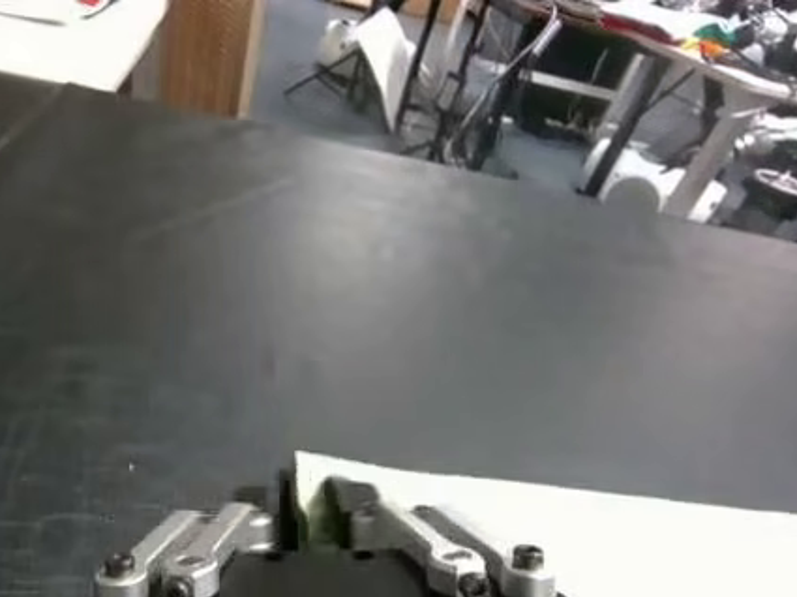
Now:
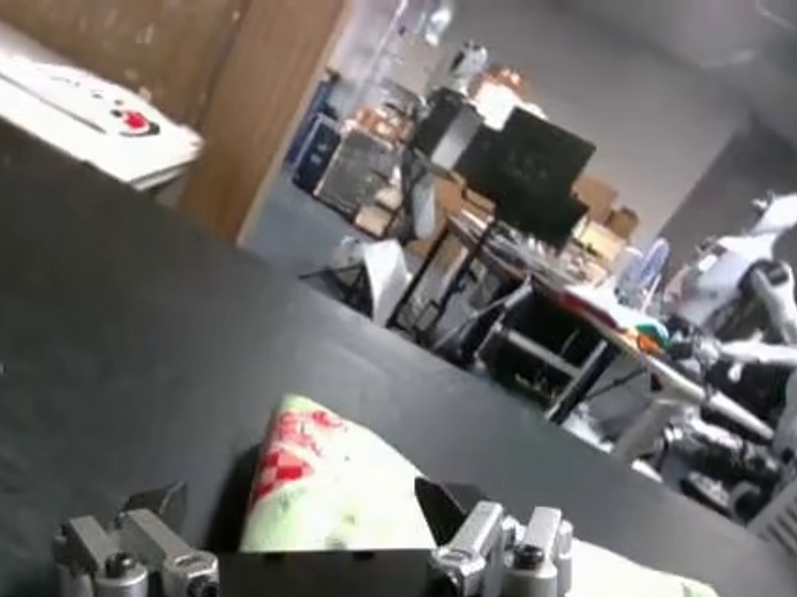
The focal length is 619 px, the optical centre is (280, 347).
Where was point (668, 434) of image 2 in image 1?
[738, 143]
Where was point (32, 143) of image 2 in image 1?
[3, 85]
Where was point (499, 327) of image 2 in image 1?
[522, 74]
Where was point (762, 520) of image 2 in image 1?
out of view
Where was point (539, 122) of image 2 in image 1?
out of view
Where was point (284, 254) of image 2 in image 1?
[270, 64]
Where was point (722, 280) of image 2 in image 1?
out of view
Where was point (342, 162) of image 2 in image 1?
out of view
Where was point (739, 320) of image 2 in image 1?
out of view
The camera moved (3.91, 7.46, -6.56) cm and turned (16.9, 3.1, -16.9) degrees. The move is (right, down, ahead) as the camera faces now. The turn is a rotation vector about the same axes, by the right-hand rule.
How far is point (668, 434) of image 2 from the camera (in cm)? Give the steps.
Match in image 1: (738, 143)
Lens distortion: small
Without the rotation = (738, 143) rotated by (-16.9, -3.1, 16.9) degrees = (691, 461)
Parallax in y = 461 - 434 = 27 px
Pixels from centre = 461 - 347 = 114 px
Depth = (focal length * move down - pixels from centre * move ahead) / parallax = (619 * 7.46 - 114 * (-6.56)) / 27 = (4617.74 - (-747.84)) / 27 = 5365.58 / 27 = 198.7 cm
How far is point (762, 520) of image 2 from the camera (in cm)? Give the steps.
Match in image 1: out of view, so can't triangulate
Depth by eye ~ 142.8 cm
